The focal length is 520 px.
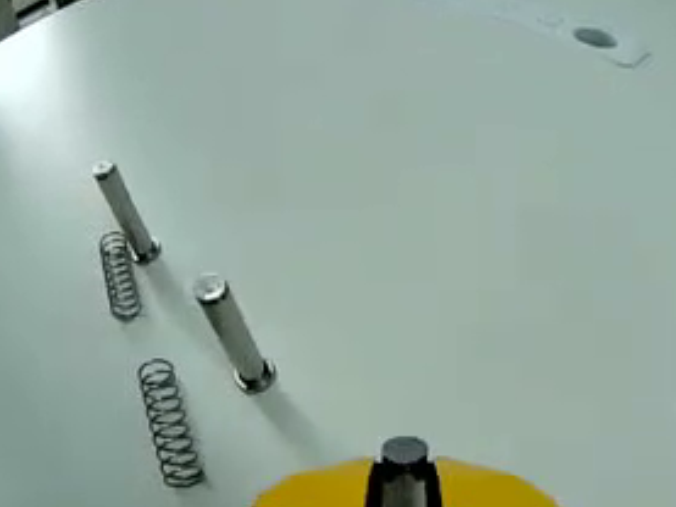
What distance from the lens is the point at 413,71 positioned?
35.5 cm

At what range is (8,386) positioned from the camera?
0.209 m

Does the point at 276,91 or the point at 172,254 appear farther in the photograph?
the point at 276,91

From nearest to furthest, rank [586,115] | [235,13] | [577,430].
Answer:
1. [577,430]
2. [586,115]
3. [235,13]

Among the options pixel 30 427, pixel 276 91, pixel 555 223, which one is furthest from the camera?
pixel 276 91

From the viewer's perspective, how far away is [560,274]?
0.216m

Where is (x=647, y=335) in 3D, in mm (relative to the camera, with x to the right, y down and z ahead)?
(129, 37, 188)

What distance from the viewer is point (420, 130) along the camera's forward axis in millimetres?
302

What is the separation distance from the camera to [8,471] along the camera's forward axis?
0.586 feet

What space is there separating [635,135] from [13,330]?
381 millimetres

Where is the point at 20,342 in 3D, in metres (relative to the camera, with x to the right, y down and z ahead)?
(-0.164, 0.048, 0.227)

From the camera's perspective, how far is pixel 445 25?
1.335 feet

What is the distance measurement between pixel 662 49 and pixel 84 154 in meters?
0.478

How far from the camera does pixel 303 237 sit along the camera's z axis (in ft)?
0.829

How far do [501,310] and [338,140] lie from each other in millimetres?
150

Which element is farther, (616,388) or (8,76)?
(8,76)

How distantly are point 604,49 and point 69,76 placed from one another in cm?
49.6

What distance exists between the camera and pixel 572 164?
0.266 metres

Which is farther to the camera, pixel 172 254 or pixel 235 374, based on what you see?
pixel 172 254

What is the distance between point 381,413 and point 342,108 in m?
0.211

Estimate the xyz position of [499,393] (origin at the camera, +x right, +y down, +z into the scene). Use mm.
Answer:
(60, 54, 184)

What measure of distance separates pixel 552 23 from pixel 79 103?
1.393ft

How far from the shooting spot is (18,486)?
0.174 meters
